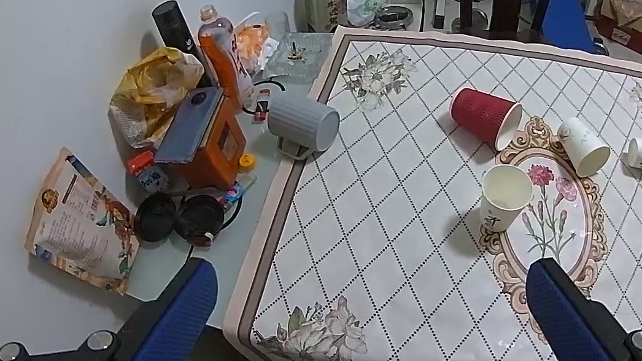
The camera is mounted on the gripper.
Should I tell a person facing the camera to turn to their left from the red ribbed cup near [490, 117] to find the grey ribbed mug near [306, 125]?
no
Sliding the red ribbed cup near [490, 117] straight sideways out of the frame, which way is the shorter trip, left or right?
right
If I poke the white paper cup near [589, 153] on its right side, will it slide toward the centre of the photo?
yes
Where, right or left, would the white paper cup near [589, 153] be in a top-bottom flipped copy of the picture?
right
